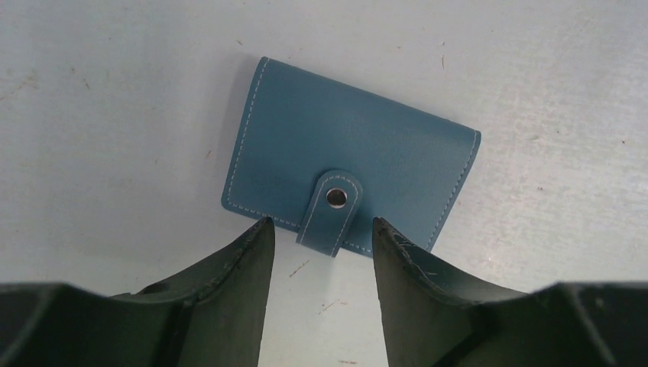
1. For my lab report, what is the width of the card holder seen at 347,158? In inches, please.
4.1
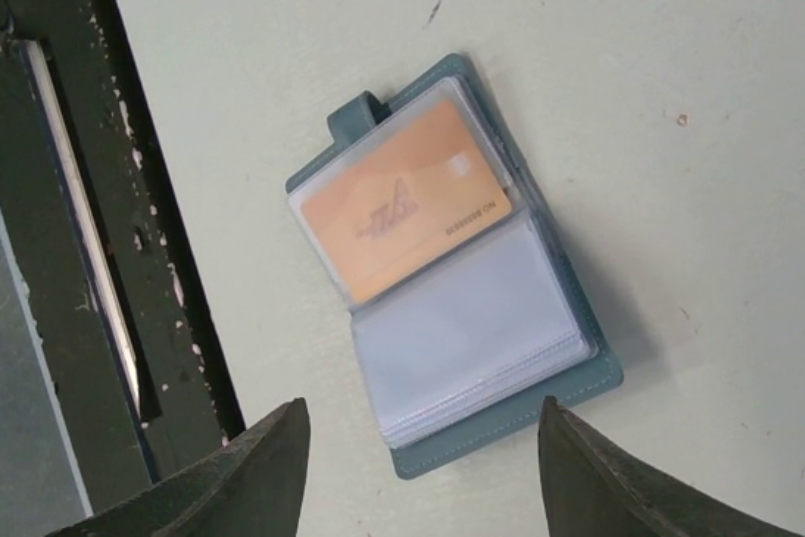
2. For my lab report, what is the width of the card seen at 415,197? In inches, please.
2.1
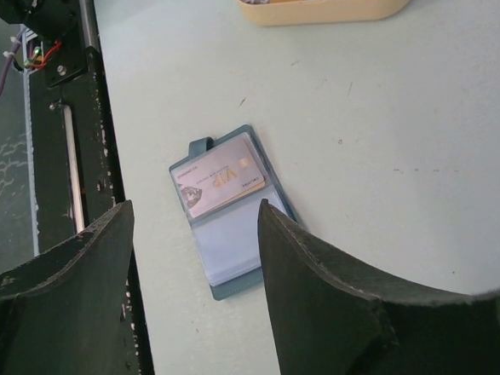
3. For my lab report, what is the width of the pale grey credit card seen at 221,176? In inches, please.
2.2
